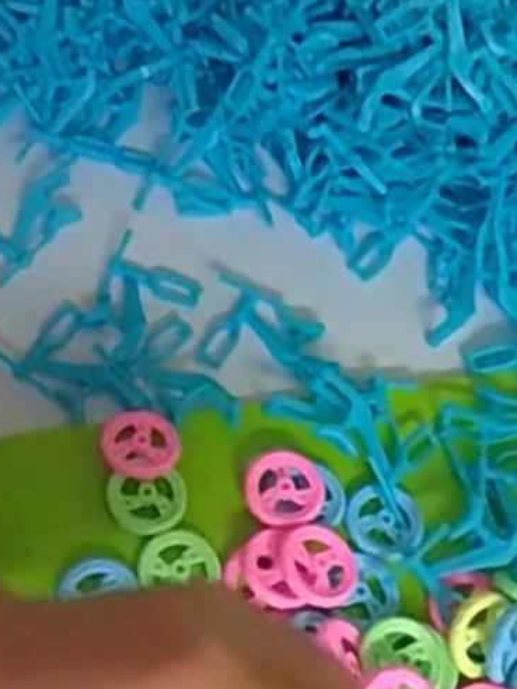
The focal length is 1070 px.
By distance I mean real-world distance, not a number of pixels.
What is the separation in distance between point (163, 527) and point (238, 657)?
0.15 m

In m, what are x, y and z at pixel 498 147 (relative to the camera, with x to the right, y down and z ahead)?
(0.100, -0.083, 0.456)

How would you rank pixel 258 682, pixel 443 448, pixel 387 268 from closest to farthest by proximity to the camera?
pixel 258 682 → pixel 443 448 → pixel 387 268

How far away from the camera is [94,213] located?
1.560ft

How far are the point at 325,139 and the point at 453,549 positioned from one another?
0.18 m

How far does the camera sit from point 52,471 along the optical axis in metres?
0.41

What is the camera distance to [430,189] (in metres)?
0.47

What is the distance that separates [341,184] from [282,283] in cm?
5.1

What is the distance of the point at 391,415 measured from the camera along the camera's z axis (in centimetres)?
44.2

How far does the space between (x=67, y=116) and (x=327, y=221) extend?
0.13 meters

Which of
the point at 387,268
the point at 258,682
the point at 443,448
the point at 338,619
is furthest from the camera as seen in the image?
the point at 387,268

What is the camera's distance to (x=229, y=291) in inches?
18.06

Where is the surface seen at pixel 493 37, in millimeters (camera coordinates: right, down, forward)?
(92, -121, 423)

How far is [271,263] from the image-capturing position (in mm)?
475

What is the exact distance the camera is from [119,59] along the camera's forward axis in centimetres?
46.9

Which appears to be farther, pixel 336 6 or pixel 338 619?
pixel 336 6

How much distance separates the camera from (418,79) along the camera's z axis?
429 mm

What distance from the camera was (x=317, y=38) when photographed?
44.0 centimetres

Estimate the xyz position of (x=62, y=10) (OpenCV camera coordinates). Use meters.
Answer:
(-0.085, -0.145, 0.452)

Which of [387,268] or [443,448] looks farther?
[387,268]

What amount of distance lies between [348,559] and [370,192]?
0.538 ft

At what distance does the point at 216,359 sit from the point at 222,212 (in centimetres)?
7.4

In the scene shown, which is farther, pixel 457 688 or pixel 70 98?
pixel 70 98
